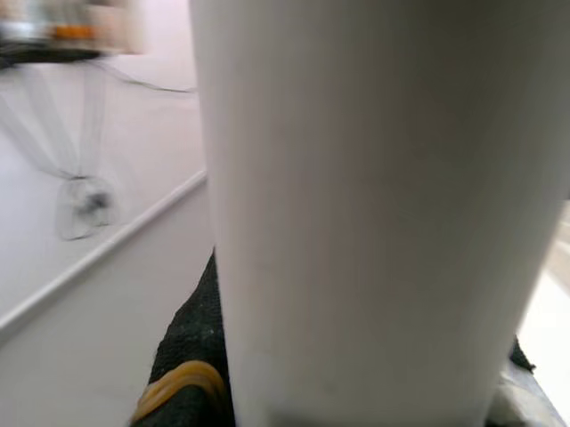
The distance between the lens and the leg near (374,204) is 5 centimetres.
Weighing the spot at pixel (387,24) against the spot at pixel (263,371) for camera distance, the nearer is the spot at pixel (387,24).
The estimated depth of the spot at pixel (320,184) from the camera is 5 centimetres.
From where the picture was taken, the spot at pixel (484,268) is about 5 centimetres away.
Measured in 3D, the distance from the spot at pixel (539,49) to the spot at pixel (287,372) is 6 centimetres.
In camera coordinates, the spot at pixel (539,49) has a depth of 4 centimetres.
